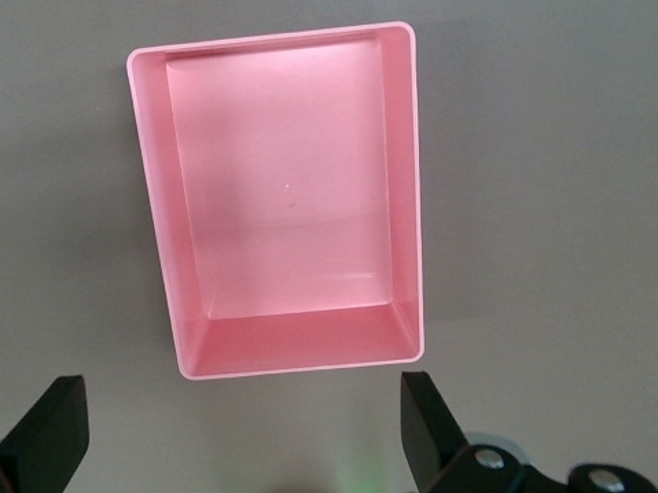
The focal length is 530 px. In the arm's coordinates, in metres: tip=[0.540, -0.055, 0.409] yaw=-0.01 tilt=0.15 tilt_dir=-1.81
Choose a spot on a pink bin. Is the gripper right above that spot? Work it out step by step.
Pink bin: at (278, 139)
Where the gripper would land: (278, 144)
Gap right in the picture ≈ 0.000 m
Gap up in the picture ≈ 0.005 m
Picture right, in the arm's axes = (cos(yaw), sin(yaw)) = (cos(-0.01), sin(-0.01)) = (1.000, -0.010)
Picture up, in the arm's axes = (-sin(yaw), cos(yaw)) = (0.010, 1.000)
Move = gap right × picture right + gap up × picture up = 0.000 × (1.000, -0.010) + 0.005 × (0.010, 1.000) = (0.000, 0.005) m
Target = tip + move = (0.540, -0.055) + (0.000, 0.005) = (0.540, -0.050) m
Length of the move = √(0.000² + 0.005²) = 0.005 m
Lined up (within 0.02 m)? 0.005 < 0.02, so yes
